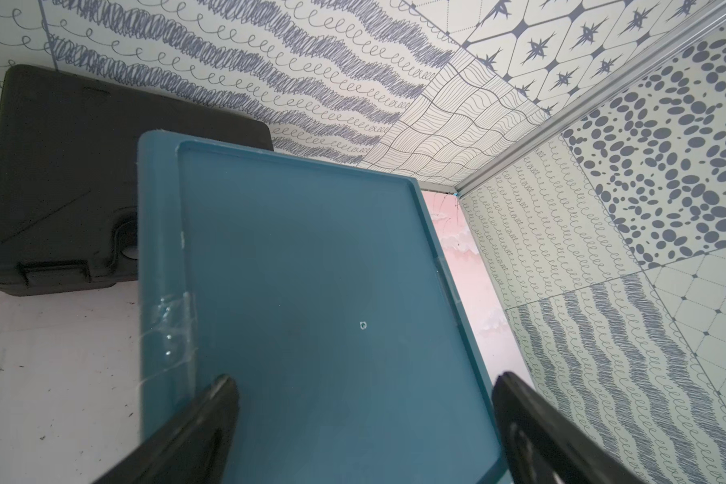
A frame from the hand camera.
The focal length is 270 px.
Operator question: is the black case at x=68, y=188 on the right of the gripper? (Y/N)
N.

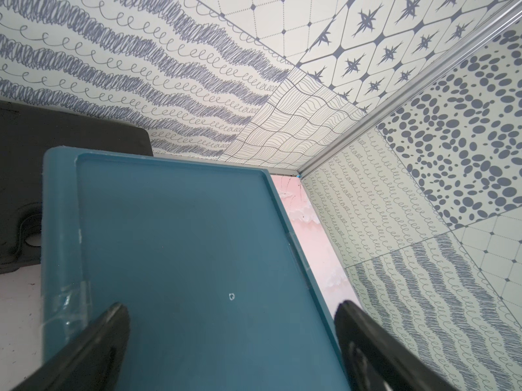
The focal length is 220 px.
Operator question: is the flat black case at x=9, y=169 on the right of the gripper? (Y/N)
N.

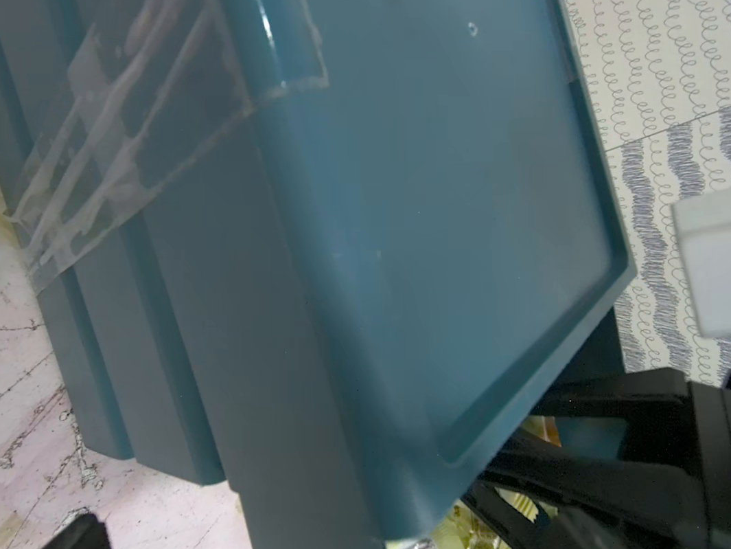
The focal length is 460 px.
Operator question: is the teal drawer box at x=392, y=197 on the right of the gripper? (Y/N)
Y.

